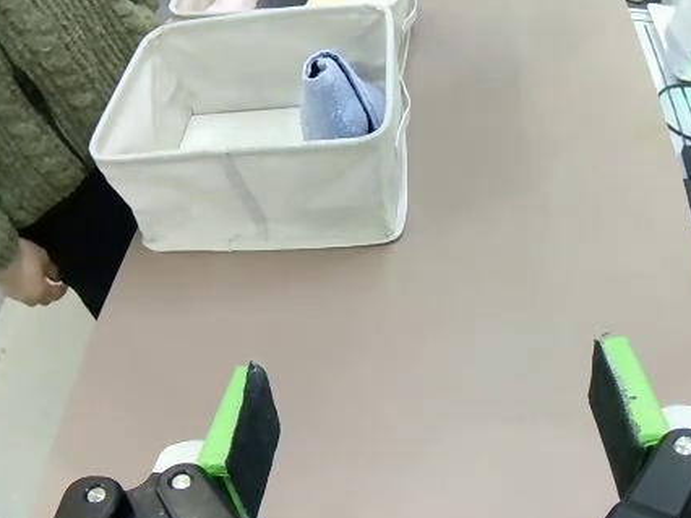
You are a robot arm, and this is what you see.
Operator: With the gripper opened to 20 centimetres, will the light blue towel at 341,106 fit between the fingers? Answer yes or no.
Robot: Yes.
Operator: From this vantage point, how far off is the light blue towel at 341,106 in centimetres? Leave out the unit.
Robot: 48.7
